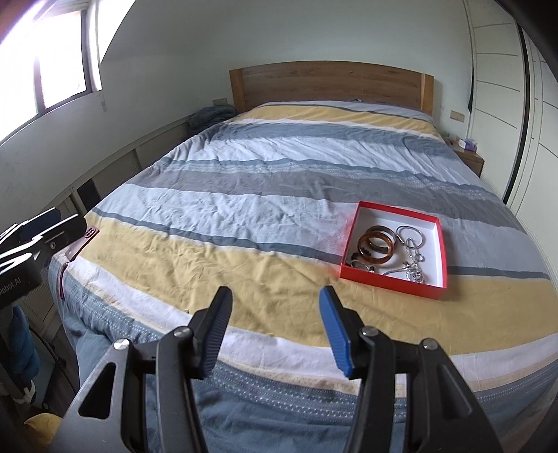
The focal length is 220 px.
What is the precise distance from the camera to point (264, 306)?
332mm

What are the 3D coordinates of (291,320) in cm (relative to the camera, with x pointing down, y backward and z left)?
(13.1, -31.1, -2.2)

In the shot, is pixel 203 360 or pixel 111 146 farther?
pixel 111 146

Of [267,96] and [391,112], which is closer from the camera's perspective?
[391,112]

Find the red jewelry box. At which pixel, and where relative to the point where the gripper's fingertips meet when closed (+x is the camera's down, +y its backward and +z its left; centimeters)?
(440, 251), offset (-0.3, -21.7, -33.7)

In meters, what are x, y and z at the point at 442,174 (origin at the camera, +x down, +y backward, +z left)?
(-0.245, -0.652, -0.673)

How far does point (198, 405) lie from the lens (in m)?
0.209

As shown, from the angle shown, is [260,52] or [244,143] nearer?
[244,143]

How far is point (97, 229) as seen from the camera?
1.839ft

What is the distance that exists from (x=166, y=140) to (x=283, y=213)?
66.84 inches

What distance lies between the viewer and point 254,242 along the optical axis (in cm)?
45.6

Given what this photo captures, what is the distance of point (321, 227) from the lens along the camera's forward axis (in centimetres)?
47.0

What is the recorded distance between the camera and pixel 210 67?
1.576 metres

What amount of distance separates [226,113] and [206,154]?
3.787ft

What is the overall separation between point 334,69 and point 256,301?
188.3 cm

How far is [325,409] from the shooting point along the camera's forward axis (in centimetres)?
19.8

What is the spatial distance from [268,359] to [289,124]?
51.49 inches

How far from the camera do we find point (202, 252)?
44.9 centimetres
